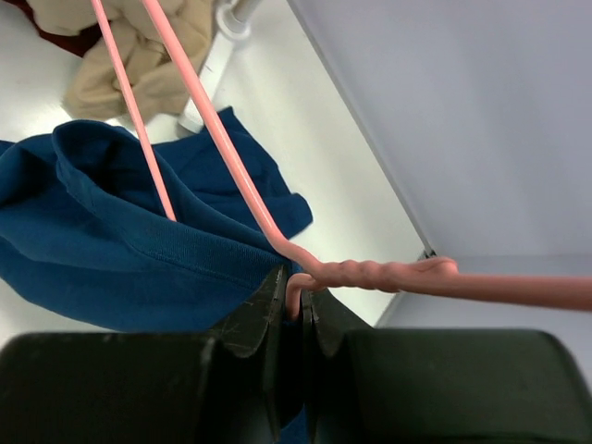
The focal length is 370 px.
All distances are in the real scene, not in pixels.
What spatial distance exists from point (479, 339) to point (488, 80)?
2.011ft

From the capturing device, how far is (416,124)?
0.653 metres

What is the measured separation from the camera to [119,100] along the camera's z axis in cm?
42.6

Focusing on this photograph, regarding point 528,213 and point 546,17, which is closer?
point 546,17

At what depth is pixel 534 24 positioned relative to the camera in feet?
1.519

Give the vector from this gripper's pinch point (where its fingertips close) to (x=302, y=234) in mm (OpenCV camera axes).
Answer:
(15, 2, 443)

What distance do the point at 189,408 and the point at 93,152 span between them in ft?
0.793

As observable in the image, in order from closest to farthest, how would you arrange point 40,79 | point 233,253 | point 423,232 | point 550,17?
point 233,253 < point 40,79 < point 550,17 < point 423,232

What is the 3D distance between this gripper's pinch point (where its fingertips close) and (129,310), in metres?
0.138

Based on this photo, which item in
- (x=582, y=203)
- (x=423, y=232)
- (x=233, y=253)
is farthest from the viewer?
(x=423, y=232)

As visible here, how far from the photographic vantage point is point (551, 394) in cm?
3.0

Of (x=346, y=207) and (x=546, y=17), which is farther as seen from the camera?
(x=346, y=207)

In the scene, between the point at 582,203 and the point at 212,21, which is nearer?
the point at 212,21

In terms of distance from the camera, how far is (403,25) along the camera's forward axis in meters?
0.563

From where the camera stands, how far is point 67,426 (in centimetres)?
2.9

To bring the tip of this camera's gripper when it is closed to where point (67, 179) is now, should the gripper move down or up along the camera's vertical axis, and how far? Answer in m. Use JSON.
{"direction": "up", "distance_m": 0.045}

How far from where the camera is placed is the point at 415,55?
581mm

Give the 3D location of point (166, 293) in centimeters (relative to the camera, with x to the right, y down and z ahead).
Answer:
(-7.3, 4.2, 20.8)

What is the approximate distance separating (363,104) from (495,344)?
0.713 meters

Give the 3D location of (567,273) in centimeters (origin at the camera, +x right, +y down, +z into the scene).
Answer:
(45.1, 8.6, 59.1)

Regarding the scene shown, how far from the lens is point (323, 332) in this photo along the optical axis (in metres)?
0.078

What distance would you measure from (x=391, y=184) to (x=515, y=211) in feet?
0.742

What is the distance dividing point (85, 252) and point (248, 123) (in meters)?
0.376

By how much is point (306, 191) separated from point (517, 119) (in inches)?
13.32

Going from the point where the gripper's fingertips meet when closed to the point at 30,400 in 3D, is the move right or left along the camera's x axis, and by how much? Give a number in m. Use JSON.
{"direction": "left", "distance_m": 0.022}

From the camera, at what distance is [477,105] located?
568mm

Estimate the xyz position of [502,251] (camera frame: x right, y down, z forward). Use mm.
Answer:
(408, 59, 702)
